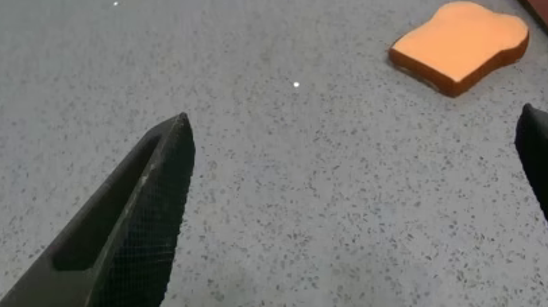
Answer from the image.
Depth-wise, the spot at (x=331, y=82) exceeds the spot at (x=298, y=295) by 5.5 in.
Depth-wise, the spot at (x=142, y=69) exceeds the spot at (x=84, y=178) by 3.8 in.
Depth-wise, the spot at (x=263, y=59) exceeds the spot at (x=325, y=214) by 5.7 in.
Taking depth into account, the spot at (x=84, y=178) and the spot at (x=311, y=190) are 7.5 in apart.
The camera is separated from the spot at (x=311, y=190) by 12.9 in.
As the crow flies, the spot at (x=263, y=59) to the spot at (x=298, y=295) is 10.3 in.
